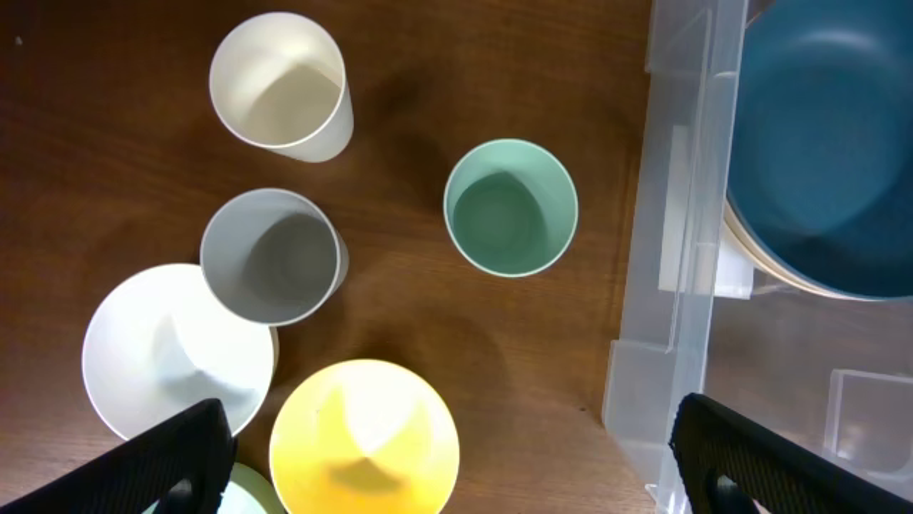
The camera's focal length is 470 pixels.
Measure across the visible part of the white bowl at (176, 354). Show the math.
True size ≈ 12.2 cm
Opposite edges: (82, 354), (276, 346)
Size in the image = sqrt((276 - 82)^2 + (354 - 346)^2) = 194 px
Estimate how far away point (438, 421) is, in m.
0.321
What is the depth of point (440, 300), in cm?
34.3
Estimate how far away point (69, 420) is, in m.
0.332
